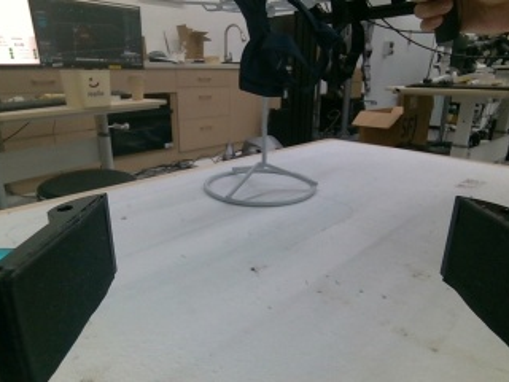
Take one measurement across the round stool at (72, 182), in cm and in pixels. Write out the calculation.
True size ≈ 28.8 cm
Edges: (37, 190), (124, 172)
Apparent size = sqrt((124 - 37)^2 + (190 - 172)^2) = 89 px
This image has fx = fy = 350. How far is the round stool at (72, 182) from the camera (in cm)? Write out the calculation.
Distance from the camera = focal length * true size / apparent size = 350 * 28.8 / 89 = 113.3 cm
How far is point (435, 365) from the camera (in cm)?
16.7
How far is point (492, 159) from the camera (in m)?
2.213
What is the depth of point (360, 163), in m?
0.541
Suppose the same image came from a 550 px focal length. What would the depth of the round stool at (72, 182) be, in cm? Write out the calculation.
Distance from the camera = focal length * true size / apparent size = 550 * 28.8 / 89 = 178.0 cm
